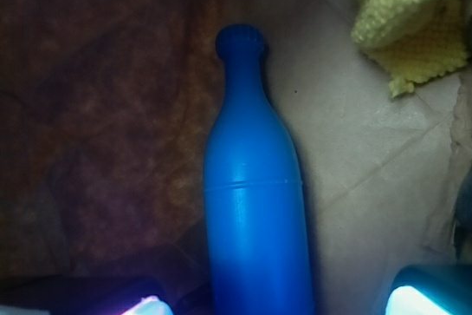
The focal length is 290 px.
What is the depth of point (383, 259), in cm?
9.3
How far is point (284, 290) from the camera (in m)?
0.088
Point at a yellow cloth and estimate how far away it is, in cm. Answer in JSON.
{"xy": [406, 24], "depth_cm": 6.7}
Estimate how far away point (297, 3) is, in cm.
9.3
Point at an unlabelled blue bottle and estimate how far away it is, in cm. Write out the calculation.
Location: (256, 225)
Edge pixels: (205, 201), (302, 191)
Size in the image = sqrt((302 - 205)^2 + (201 - 191)^2) = 98 px
Actual size: about 3.2 cm
Depth = focal length * actual size / size in the image = 290 * 3.2 / 98 = 9.5 cm
